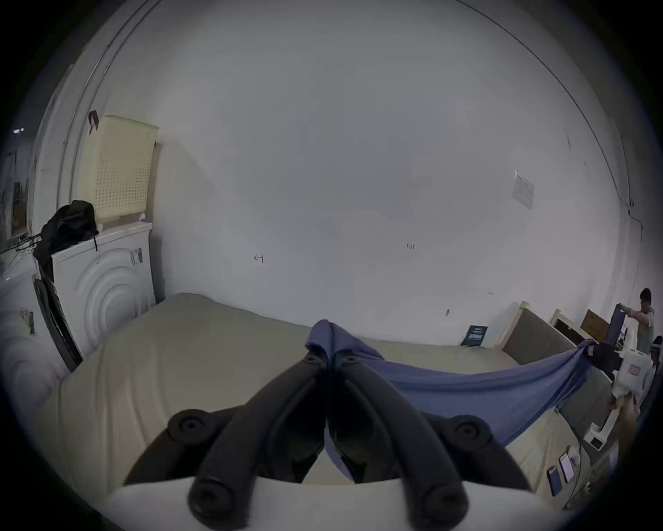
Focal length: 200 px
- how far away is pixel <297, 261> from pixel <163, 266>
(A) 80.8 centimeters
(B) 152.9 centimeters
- (A)
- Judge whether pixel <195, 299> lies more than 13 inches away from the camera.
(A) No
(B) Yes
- (B)
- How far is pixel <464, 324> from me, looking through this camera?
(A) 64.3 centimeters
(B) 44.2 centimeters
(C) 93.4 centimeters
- (C)
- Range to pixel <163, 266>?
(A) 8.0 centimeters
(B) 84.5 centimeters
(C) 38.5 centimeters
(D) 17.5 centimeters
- (B)
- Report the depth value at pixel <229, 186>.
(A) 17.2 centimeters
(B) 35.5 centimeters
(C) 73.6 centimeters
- (C)
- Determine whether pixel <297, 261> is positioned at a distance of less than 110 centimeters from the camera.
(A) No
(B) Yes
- (B)
